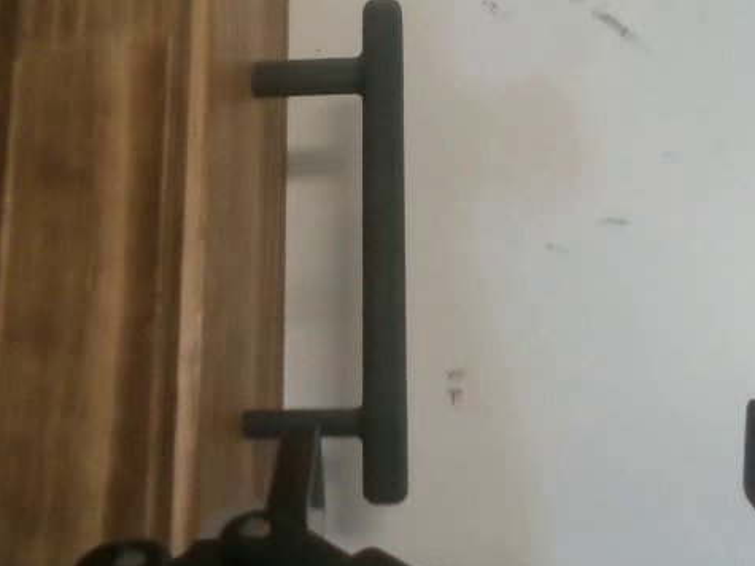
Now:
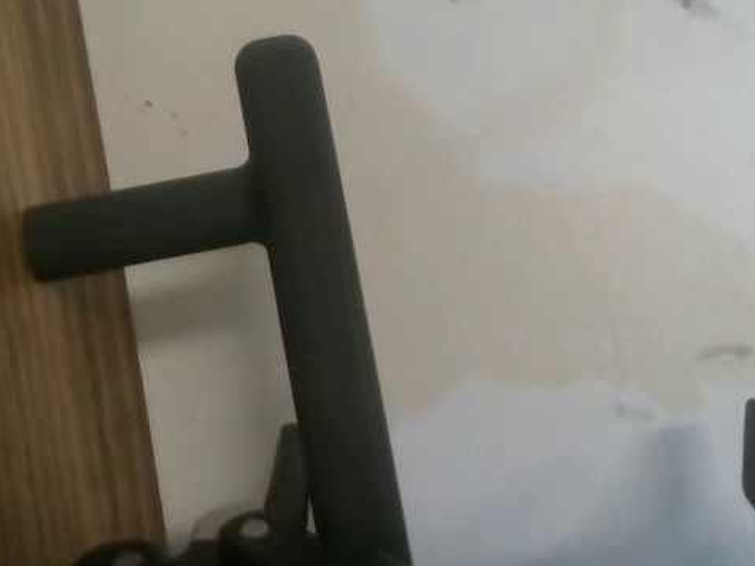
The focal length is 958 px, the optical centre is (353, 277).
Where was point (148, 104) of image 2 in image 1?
[314, 50]
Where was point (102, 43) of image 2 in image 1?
[295, 15]
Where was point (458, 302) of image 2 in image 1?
[466, 178]
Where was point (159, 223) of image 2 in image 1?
[317, 76]
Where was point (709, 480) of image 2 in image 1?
[589, 292]
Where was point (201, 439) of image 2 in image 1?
[310, 231]
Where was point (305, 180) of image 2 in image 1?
[389, 63]
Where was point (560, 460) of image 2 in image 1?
[507, 270]
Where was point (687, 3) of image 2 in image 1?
[623, 34]
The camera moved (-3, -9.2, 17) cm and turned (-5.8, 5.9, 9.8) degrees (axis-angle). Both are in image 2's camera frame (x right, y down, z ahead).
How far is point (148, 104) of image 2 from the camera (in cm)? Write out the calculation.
Same point in image 1: (314, 50)
Lens distortion: small
Without the rotation = (314, 50) rotated by (5.8, -5.9, -9.8) degrees = (164, -39)
Parallax in y = -39 - 104 = -143 px
Pixels from centre = -39 - 277 = -316 px
Depth = (focal length * move down - pixels from centre * move ahead) / parallax = (958 * (-9.2) - (-316) * 17) / (-143) = (-8813.6 - (-5372)) / (-143) = -3441.6 / (-143) = 24.1 cm
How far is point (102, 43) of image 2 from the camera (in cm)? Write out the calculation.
Same point in image 1: (295, 15)
Lens distortion: small
Without the rotation = (295, 15) rotated by (5.8, -5.9, -9.8) degrees = (137, -74)
Parallax in y = -74 - 43 = -117 px
Pixels from centre = -74 - 277 = -351 px
Depth = (focal length * move down - pixels from centre * move ahead) / parallax = (958 * (-9.2) - (-351) * 17) / (-117) = (-8813.6 - (-5967)) / (-117) = -2846.6 / (-117) = 24.3 cm
